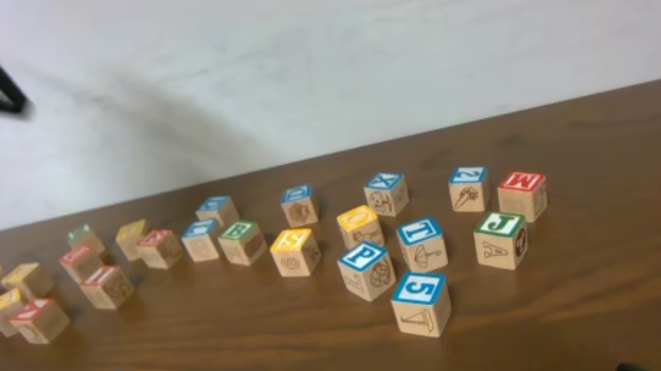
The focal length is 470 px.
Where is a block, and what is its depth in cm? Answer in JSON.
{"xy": [419, 296], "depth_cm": 30.3}
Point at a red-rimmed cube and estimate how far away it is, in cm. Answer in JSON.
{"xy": [42, 319], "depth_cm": 41.5}
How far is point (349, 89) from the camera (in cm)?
57.4
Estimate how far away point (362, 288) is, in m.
0.354
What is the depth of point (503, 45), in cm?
54.0
